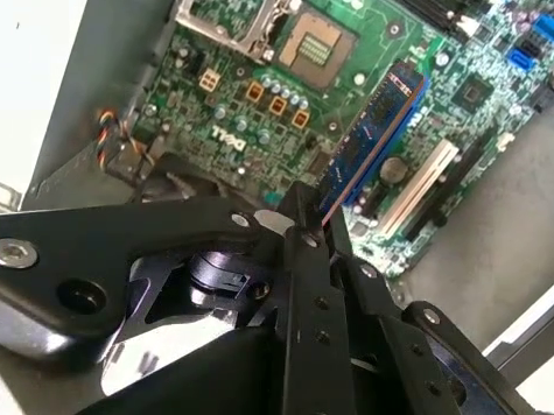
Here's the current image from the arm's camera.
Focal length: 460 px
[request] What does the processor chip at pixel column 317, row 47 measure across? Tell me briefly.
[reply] roughly 40mm
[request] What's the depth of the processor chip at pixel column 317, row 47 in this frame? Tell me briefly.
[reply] 307mm, roughly.
